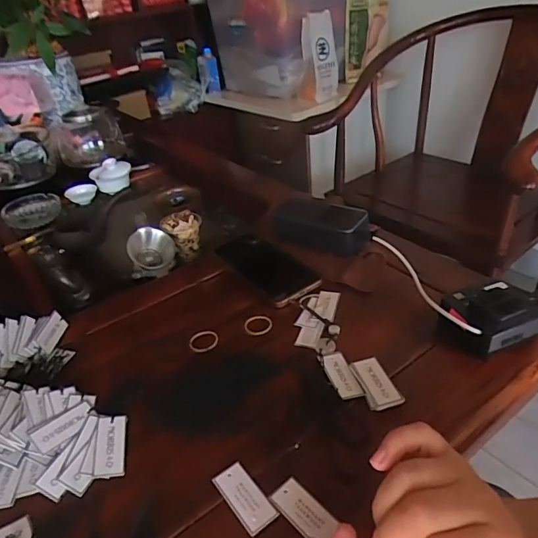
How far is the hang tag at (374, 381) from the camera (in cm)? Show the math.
Edges: (365, 359), (389, 408)
Real size across the line of sight ≈ 5.2 cm
Size in the image = √((389 - 365)² + (408 - 359)²) = 55 px
Focal length ≈ 450 px
Depth = focal length × real size / size in the image = 450 × 5.2 / 55 = 42.5 cm
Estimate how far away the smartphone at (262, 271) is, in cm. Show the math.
Edges: (236, 237), (301, 296)
Real size across the line of sight ≈ 12.0 cm
Size in the image = √((301 - 236)² + (296 - 237)²) = 88 px
Depth = focal length × real size / size in the image = 450 × 12.0 / 88 = 61.4 cm
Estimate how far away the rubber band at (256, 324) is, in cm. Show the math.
Edges: (243, 325), (272, 325)
Real size across the line of sight ≈ 3.4 cm
Size in the image = 272 - 243 = 29 px
Depth = focal length × real size / size in the image = 450 × 3.4 / 29 = 52.8 cm
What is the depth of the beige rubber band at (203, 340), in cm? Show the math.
Edges: (189, 341), (218, 341)
Real size across the line of sight ≈ 3.3 cm
Size in the image = 218 - 189 = 29 px
Depth = focal length × real size / size in the image = 450 × 3.3 / 29 = 51.2 cm
